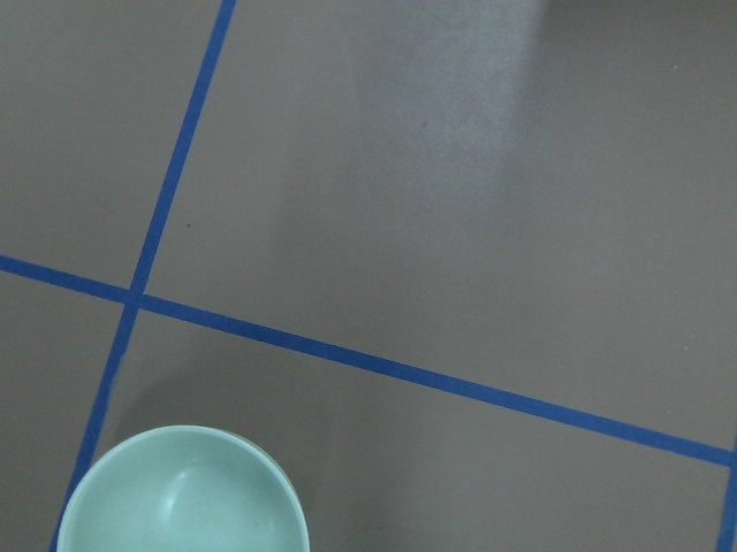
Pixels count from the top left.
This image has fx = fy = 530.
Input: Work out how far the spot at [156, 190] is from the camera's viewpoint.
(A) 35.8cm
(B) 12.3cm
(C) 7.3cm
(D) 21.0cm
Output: A
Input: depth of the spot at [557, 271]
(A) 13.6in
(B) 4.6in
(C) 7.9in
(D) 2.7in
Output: A
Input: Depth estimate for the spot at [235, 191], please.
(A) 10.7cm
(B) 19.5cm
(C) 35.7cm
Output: C
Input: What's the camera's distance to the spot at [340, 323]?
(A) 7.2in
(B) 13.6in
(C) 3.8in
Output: B
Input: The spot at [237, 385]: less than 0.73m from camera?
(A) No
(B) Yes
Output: B
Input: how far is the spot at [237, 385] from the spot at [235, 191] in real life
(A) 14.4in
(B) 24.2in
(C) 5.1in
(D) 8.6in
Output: C
